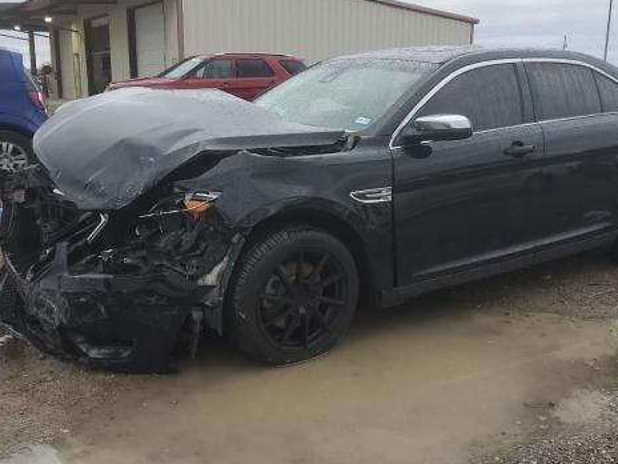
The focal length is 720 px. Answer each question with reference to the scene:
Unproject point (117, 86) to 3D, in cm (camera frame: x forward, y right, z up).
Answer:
(1332, -349, 267)

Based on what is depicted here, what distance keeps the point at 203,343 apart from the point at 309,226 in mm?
936

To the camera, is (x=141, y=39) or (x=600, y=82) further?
(x=141, y=39)

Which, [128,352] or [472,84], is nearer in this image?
[128,352]

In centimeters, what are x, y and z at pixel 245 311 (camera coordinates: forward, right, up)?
(346, -30, -38)

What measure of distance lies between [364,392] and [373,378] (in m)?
0.17

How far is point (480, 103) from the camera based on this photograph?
428 cm

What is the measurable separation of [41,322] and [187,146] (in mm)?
1074

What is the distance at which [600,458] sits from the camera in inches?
113

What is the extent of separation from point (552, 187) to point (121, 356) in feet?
9.12

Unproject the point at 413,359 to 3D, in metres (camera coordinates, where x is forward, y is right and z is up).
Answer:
(3.85, 0.56, -0.68)

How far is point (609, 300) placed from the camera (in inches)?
185

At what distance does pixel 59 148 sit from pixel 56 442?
5.44 ft

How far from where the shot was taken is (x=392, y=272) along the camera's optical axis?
3.92m

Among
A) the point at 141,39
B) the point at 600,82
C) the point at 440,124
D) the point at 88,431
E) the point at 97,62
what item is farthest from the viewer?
the point at 97,62

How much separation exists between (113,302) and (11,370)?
0.84m

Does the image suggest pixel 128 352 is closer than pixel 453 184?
Yes

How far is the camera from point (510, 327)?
4282mm

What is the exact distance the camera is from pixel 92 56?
91.9 feet

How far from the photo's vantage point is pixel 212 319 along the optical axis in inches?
135

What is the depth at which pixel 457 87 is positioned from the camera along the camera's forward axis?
4.20 meters

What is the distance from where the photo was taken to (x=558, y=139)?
4.51m

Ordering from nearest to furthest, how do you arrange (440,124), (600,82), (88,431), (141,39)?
(88,431) → (440,124) → (600,82) → (141,39)
